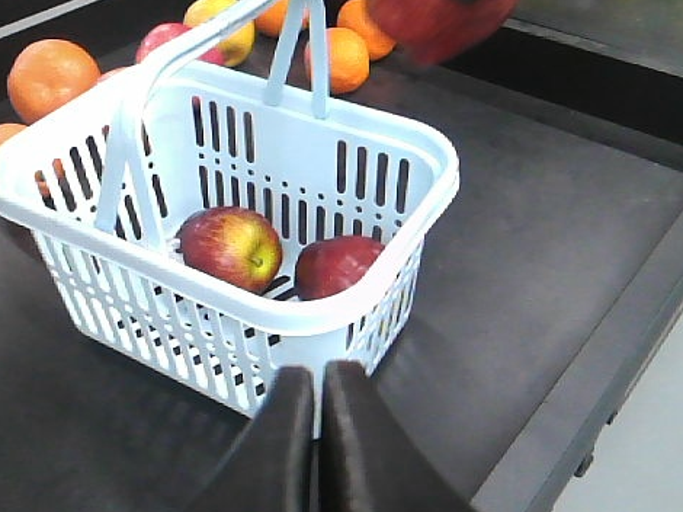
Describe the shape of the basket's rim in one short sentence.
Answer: The basket's rim is a rectangle with rounded corners.
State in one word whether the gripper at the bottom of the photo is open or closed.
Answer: Closed
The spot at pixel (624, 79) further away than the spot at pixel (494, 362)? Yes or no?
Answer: yes
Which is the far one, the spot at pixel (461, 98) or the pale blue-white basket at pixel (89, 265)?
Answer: the spot at pixel (461, 98)
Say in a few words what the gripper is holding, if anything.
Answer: Nothing
